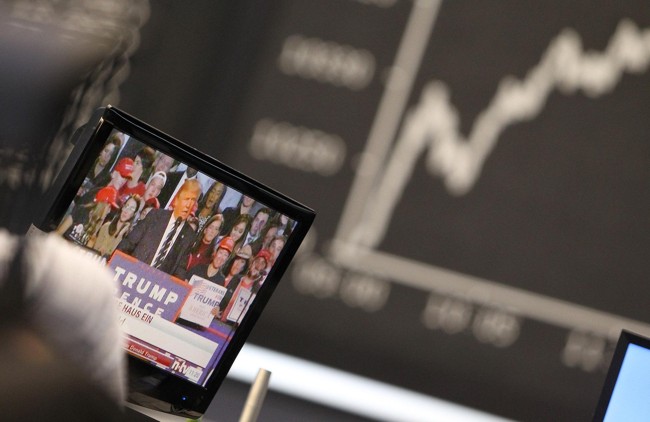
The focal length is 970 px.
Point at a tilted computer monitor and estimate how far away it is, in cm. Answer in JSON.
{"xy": [169, 252], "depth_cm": 153.4}
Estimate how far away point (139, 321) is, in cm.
153.3
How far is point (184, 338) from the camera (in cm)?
156.0
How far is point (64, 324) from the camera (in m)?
0.979
